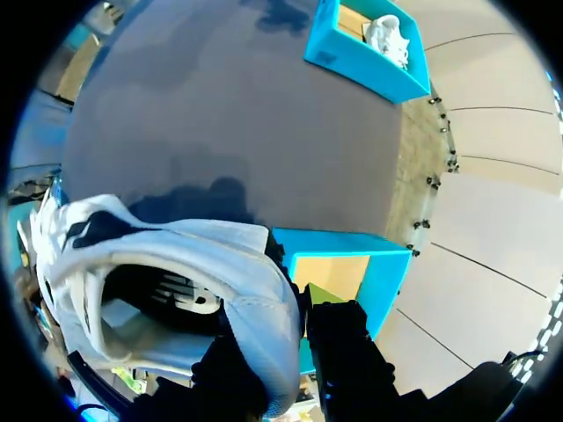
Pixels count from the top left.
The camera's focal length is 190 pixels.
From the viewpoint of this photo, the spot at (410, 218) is 167 centimetres away.
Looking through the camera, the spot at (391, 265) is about 42 centimetres away.
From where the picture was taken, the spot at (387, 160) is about 46 centimetres away.
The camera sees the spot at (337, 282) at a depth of 49 centimetres.
